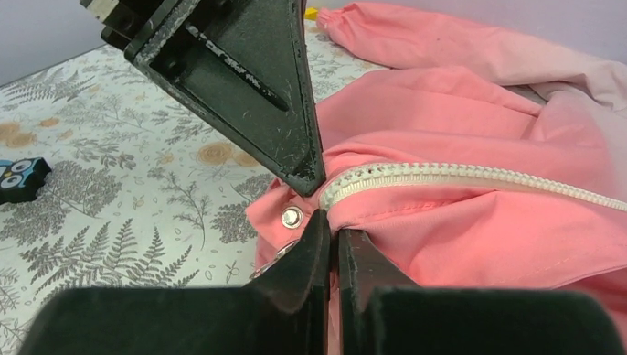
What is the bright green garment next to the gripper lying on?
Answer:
The garment is pink, not green, and it lies on a pale surface with a fern and leaf print.
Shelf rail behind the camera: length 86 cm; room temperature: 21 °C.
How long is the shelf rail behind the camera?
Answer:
86 cm
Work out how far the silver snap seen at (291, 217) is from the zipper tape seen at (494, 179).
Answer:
0.076 m
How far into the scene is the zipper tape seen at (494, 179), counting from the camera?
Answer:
0.131 m
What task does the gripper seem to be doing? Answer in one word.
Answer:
Zipping
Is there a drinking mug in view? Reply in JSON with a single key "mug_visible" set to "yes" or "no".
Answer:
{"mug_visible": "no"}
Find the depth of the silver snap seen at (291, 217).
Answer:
0.157 m
